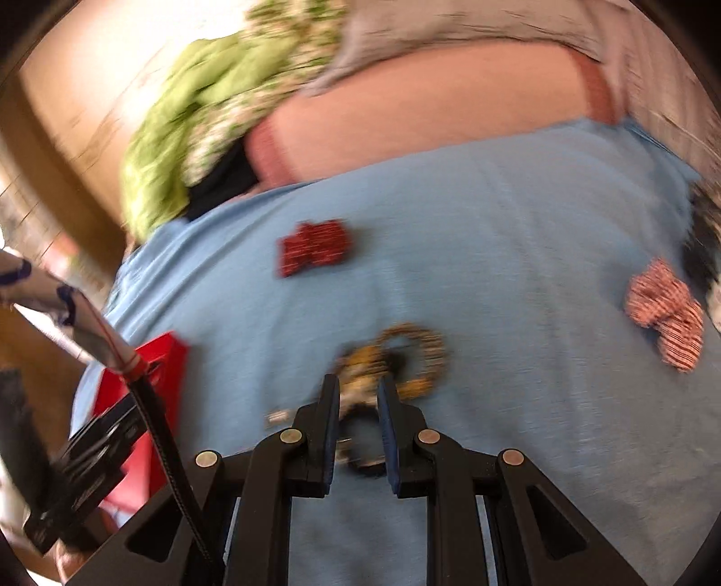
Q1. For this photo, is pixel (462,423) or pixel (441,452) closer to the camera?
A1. pixel (441,452)

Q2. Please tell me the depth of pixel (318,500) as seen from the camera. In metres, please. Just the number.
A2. 0.161

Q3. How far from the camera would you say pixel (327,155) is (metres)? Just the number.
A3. 0.465

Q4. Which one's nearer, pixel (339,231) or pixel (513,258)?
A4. pixel (513,258)

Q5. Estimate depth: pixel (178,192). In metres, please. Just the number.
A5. 0.568

